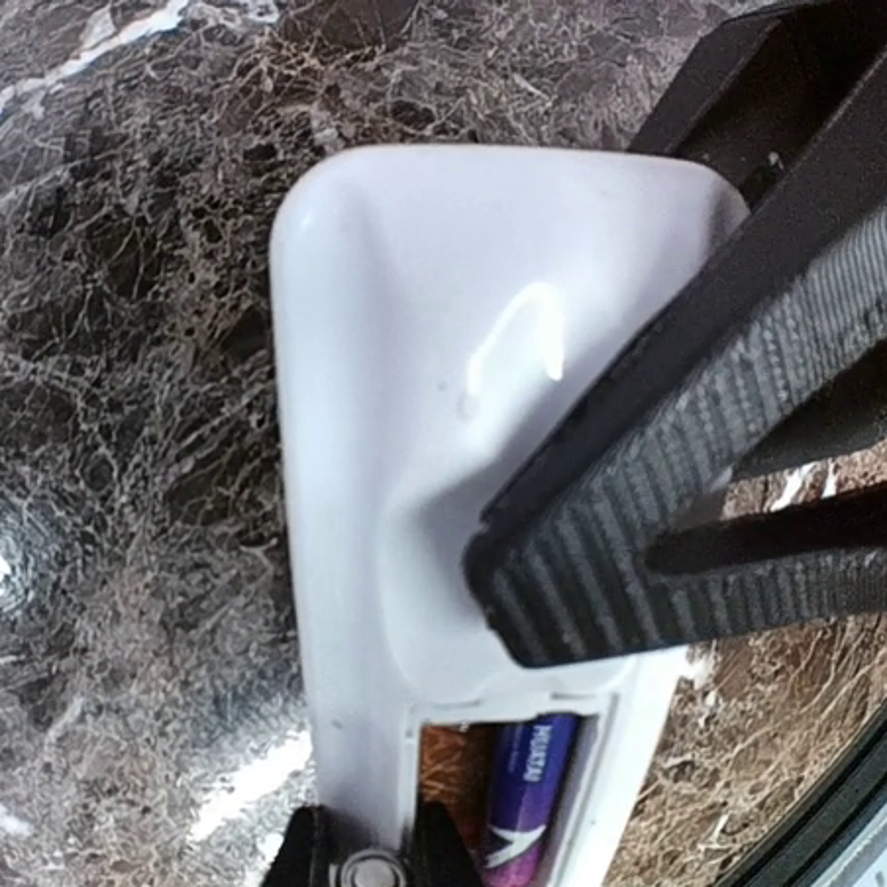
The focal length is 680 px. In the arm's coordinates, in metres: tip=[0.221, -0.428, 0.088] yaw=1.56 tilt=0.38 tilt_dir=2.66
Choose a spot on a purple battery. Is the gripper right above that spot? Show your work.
Purple battery: at (532, 750)
Spot straight below the gripper: (372, 830)
Offset right in the image ≈ 0.019 m
Offset up in the image ≈ 0.019 m
Image right, in the arm's axes = (cos(yaw), sin(yaw)) = (cos(1.56), sin(1.56)) = (0.011, 1.000)
Image up, in the arm's axes = (-sin(yaw), cos(yaw)) = (-1.000, 0.011)
Move = offset right × image right + offset up × image up = 0.019 × (0.011, 1.000) + 0.019 × (-1.000, 0.011) = (-0.019, 0.019) m
Goal = tip + move = (0.221, -0.428) + (-0.019, 0.019) = (0.202, -0.409) m
Distance to move = √((-0.019)² + 0.019²) = 0.027 m
Lined up (within 0.02 m)? 0.027 ≥ 0.02, so no
